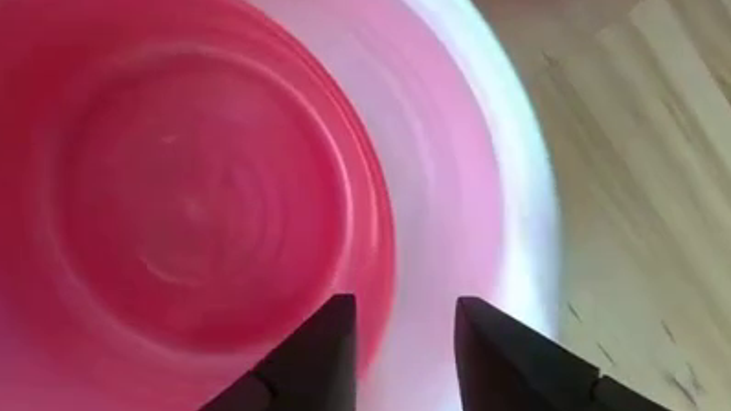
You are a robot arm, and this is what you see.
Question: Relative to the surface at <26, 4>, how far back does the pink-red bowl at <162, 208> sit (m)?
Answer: roughly 0.037 m

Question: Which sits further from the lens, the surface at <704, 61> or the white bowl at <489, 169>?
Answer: the surface at <704, 61>

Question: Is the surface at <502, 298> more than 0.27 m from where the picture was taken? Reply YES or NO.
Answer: NO

